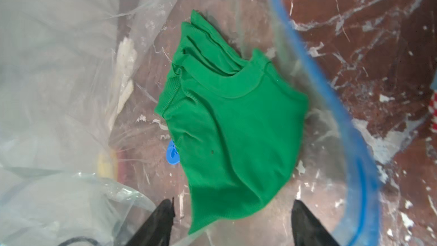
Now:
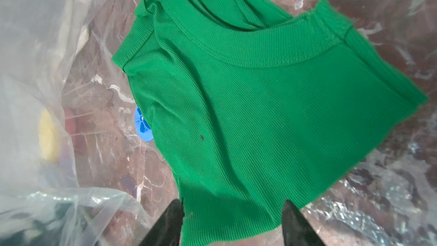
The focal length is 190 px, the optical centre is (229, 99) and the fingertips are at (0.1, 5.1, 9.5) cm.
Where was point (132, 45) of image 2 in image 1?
[166, 98]
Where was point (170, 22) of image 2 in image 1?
[191, 78]
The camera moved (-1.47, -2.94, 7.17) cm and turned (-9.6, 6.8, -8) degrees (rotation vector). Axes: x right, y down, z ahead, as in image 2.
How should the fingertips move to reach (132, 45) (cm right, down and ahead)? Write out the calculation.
In image 1: (166, 98)
Lens distortion: small
Without the rotation = (166, 98) rotated by (9.6, -6.8, 8) degrees = (141, 54)
Shift in x = 141 - 132 = 9 px, too small to triangulate
Estimated depth ~ 22.9 cm
Right of the camera ~ -11.7 cm
Down from the camera ~ -6.1 cm
Offset = (right, down, depth) - fingertips = (-11.7, -6.1, 22.9) - (0.1, 5.1, 9.5) = (-11.8, -11.2, 13.4) cm
Between the fingers? no
